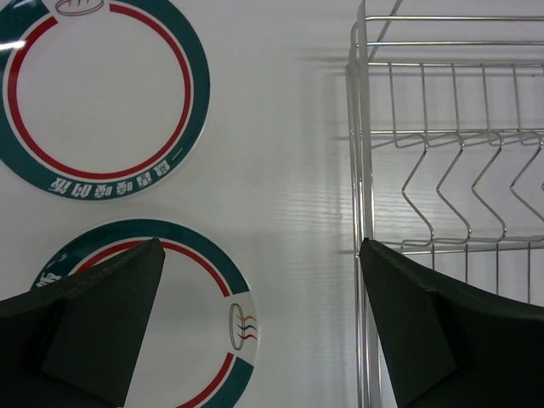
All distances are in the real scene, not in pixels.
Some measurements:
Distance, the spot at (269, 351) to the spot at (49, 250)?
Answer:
roughly 21.7 cm
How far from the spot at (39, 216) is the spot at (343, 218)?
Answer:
Looks like 27.6 cm.
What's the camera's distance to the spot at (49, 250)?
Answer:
29.4 cm from the camera.
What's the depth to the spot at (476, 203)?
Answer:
About 32.4 cm from the camera.
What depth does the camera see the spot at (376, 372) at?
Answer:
Depth: 30.5 cm.
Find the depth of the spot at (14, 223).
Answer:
The camera is 29.2 cm from the spot at (14, 223).
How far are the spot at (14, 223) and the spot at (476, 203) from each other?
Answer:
I'd say 43.0 cm.
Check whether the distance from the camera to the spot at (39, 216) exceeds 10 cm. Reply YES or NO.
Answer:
YES
